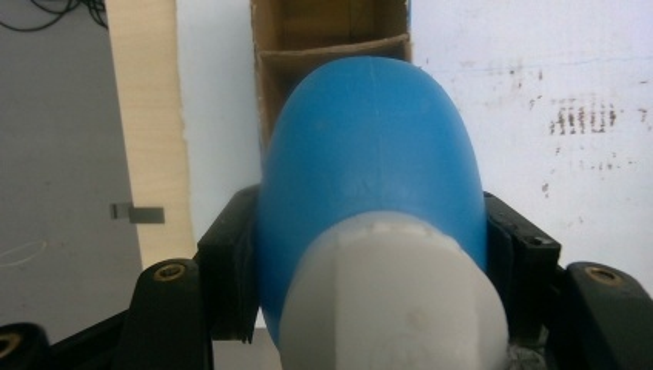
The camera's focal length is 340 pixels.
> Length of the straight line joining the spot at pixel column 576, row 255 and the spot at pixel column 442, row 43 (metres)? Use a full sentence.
The vector from the spot at pixel column 576, row 255 to the spot at pixel column 442, row 43 has a length of 0.296 meters.
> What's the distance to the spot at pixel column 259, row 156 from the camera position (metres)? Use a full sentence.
The distance from the camera to the spot at pixel column 259, row 156 comes out to 0.391 meters.
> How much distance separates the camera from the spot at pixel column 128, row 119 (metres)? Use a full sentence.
The distance between the lens and the spot at pixel column 128, row 119 is 0.399 meters.
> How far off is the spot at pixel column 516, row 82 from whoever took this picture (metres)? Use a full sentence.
Judging by eye, the spot at pixel column 516, row 82 is 0.368 meters from the camera.
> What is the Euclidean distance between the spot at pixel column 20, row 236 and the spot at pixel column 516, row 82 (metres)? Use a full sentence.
The actual distance between the spot at pixel column 20, row 236 and the spot at pixel column 516, row 82 is close to 1.453 meters.
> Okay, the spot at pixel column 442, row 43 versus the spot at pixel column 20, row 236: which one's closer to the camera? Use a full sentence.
Checking the spot at pixel column 442, row 43 against the spot at pixel column 20, row 236, the one with less depth is the spot at pixel column 442, row 43.
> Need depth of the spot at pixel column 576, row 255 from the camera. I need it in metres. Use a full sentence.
Relative to the camera, the spot at pixel column 576, row 255 sits at a depth of 0.397 meters.
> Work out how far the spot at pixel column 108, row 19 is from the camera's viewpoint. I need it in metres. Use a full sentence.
The spot at pixel column 108, row 19 is at a depth of 0.379 meters.
